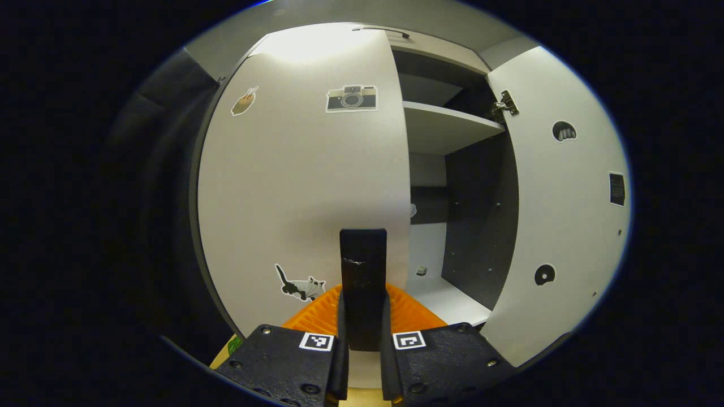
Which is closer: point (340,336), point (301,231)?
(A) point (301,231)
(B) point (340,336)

B

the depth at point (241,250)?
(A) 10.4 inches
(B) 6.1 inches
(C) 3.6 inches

B

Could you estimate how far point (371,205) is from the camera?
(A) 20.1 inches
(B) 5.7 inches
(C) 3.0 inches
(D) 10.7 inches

B

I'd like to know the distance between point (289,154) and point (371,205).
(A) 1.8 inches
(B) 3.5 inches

B

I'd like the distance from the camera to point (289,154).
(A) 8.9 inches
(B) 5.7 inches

B

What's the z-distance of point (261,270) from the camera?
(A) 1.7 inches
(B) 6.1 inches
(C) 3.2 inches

B

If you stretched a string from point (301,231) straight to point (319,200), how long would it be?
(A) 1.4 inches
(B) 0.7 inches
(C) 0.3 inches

A

